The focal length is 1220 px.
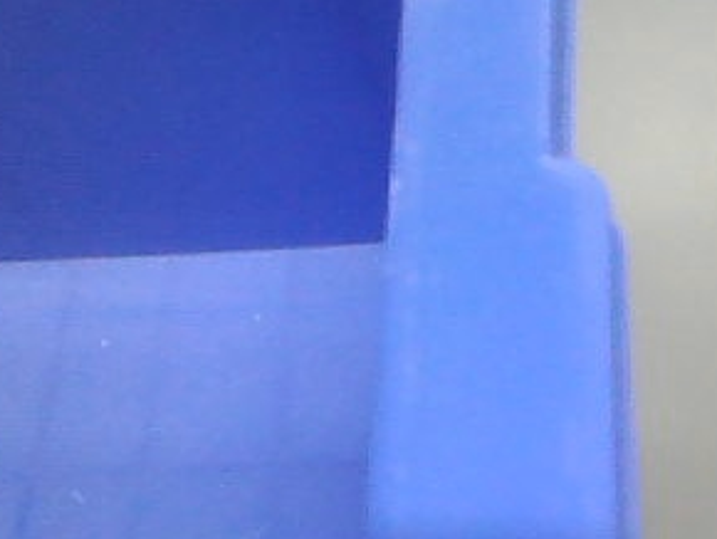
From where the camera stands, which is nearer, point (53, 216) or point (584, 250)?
point (584, 250)

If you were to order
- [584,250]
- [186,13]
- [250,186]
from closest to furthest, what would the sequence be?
[584,250] < [186,13] < [250,186]

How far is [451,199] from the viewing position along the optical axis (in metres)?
0.111

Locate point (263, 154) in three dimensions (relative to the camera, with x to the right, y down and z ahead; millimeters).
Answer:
(-21, -25, 272)

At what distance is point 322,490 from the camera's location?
295 mm

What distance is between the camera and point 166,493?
0.299 metres

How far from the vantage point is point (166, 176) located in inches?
11.12

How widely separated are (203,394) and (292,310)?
32 mm

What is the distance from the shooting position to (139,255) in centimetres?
30.5

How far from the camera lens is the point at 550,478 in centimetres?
9.7

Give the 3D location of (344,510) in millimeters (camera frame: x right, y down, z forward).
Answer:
(-3, 59, 297)

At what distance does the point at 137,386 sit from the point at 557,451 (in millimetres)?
235

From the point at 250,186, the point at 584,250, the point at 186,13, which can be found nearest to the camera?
the point at 584,250

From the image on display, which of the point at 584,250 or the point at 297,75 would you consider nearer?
the point at 584,250

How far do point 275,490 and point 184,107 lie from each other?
96mm

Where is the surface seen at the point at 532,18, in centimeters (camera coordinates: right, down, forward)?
(1.7, -2.4, 12.0)

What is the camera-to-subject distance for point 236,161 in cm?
27.6

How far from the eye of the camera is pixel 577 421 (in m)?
0.100

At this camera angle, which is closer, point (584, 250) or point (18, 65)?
point (584, 250)

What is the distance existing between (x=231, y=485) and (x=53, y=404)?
0.186 feet

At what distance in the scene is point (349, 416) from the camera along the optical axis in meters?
0.308

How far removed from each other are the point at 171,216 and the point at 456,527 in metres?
0.206

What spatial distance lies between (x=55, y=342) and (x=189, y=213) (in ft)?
0.216
